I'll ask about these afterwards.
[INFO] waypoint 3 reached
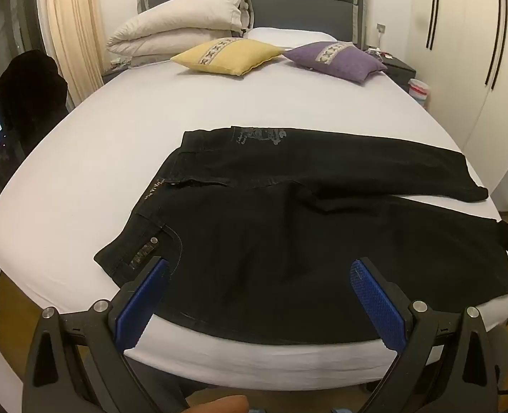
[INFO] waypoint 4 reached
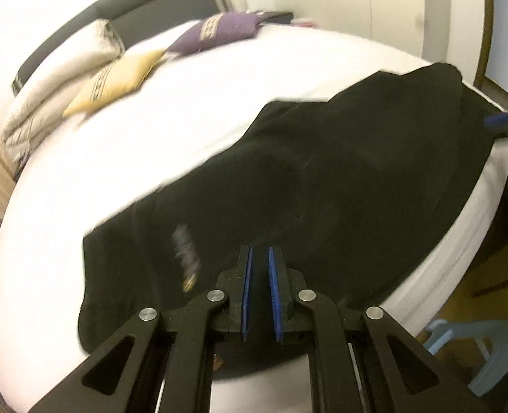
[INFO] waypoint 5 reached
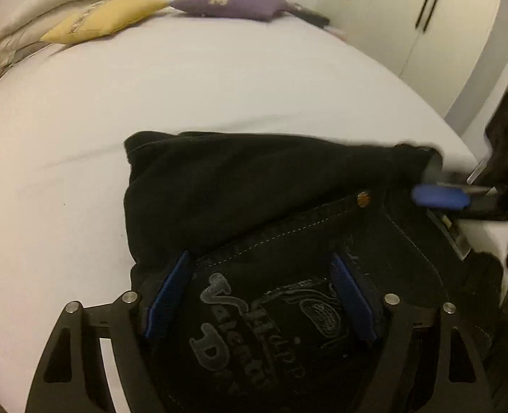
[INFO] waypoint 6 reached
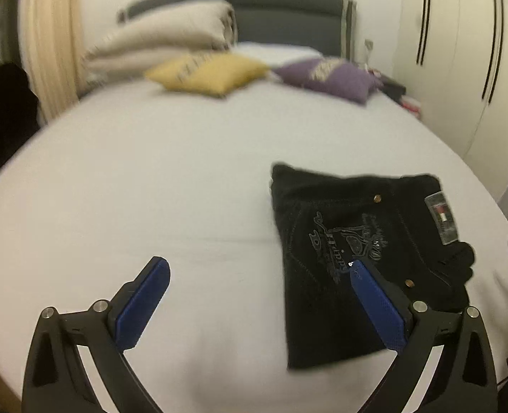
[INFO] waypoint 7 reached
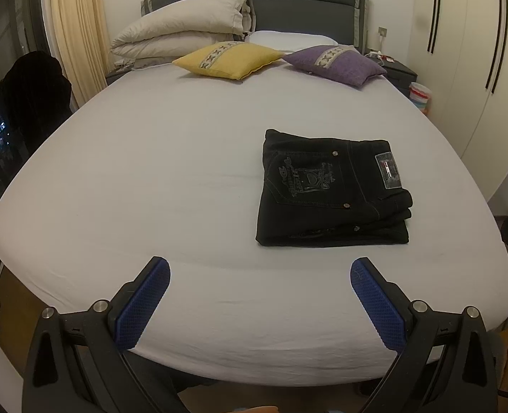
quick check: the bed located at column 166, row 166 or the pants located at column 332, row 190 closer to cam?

The pants.

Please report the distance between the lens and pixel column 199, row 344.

9.5 inches.

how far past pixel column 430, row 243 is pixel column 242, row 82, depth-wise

20.3 inches.

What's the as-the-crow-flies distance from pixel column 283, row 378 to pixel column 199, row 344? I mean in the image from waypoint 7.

4.5 inches.

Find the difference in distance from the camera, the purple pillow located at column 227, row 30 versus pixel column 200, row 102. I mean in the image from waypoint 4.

11.2 inches.

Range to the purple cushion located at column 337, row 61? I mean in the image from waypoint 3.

31.8 inches.

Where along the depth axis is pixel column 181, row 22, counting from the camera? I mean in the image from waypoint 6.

37.4 inches.

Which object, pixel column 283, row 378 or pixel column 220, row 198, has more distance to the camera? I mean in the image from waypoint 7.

Pixel column 220, row 198.

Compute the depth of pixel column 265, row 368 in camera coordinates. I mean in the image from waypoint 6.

6.5 inches.

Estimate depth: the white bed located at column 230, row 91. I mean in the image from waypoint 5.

7.5 inches.

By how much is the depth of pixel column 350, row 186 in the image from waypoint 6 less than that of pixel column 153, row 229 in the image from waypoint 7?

4.2 inches.

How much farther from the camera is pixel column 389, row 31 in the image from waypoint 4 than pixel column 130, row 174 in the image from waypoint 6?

23.5 inches.

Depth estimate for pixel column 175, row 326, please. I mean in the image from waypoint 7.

10.0 inches.

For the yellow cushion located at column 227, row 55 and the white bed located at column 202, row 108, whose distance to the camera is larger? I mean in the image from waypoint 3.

The yellow cushion.

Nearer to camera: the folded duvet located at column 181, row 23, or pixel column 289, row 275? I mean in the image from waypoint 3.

Pixel column 289, row 275.

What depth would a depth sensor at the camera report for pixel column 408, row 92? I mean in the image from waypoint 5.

12.0 inches.

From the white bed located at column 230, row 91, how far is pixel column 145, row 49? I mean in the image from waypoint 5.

8.4 inches.

